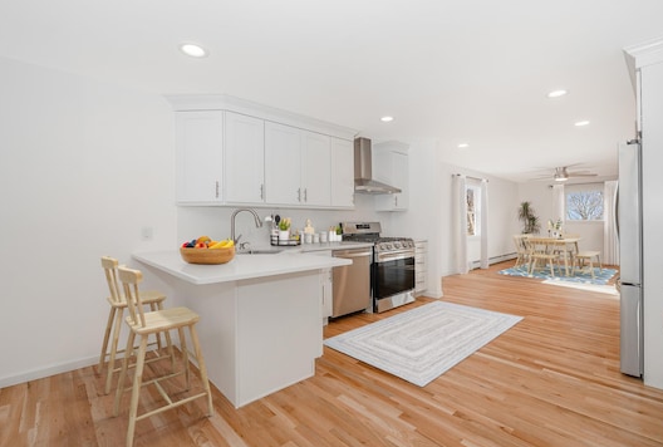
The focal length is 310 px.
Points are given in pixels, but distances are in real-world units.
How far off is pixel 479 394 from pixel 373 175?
140 inches

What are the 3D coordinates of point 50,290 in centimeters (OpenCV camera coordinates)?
(-223, 54, 253)

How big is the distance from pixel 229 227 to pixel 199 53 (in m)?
1.77

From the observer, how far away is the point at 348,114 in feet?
11.9

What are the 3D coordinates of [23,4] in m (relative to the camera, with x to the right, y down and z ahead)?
(-1.72, -1.23, 1.80)

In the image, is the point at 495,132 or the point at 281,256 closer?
the point at 281,256

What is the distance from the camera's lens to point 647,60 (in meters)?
2.12

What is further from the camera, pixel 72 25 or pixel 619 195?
pixel 619 195

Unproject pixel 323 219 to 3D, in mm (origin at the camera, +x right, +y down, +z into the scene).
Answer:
(-104, -60, 4395)

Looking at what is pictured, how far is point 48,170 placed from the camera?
252 cm

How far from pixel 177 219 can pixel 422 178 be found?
3.52 metres

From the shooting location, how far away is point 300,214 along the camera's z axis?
416 centimetres

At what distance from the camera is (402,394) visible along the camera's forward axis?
7.02 feet

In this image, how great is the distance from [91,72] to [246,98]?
4.06 ft

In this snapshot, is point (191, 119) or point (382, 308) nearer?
point (191, 119)

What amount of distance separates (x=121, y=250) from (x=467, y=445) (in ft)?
9.91

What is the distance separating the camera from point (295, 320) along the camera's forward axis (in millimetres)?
2300

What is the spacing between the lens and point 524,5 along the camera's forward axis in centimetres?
174

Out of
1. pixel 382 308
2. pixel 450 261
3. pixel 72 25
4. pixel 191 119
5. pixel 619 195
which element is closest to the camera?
pixel 72 25

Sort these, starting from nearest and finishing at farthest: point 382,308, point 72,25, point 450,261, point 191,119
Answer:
1. point 72,25
2. point 191,119
3. point 382,308
4. point 450,261

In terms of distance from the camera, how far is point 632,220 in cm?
225

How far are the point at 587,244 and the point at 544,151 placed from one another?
17.1 feet

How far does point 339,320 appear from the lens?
3819 mm
